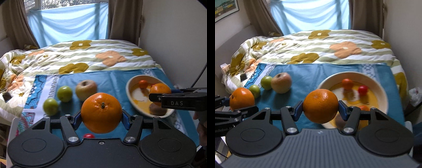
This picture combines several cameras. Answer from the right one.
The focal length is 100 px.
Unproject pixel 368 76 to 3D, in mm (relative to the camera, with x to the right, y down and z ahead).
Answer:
(153, -7, 279)

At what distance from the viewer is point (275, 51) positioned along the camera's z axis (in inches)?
39.97

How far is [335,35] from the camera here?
1040 millimetres

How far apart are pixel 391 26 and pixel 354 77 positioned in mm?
1144

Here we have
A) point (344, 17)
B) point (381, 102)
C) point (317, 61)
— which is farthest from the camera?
point (344, 17)

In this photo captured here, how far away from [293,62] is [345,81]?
631 mm

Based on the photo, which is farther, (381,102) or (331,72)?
(331,72)

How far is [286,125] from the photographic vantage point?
2.45 inches

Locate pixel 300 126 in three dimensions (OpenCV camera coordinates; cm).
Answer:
(-5.0, 12.6, 23.2)

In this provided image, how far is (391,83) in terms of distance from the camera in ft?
0.895

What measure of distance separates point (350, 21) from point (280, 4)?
121.5cm

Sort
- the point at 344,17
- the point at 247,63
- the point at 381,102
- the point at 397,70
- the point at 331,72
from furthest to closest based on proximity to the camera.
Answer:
the point at 344,17 → the point at 247,63 → the point at 397,70 → the point at 331,72 → the point at 381,102

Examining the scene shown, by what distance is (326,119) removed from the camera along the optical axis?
4.55 inches

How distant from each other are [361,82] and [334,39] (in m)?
0.809

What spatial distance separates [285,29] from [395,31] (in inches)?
69.17

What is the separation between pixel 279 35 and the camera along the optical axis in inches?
60.19

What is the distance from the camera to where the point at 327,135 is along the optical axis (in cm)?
5.2

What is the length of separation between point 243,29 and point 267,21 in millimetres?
463

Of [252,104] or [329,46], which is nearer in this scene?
[252,104]

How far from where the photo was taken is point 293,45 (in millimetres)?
1041

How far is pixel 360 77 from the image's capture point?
0.295 m

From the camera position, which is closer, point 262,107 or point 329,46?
point 262,107

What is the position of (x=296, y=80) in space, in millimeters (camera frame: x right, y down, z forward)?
(-88, 4, 362)
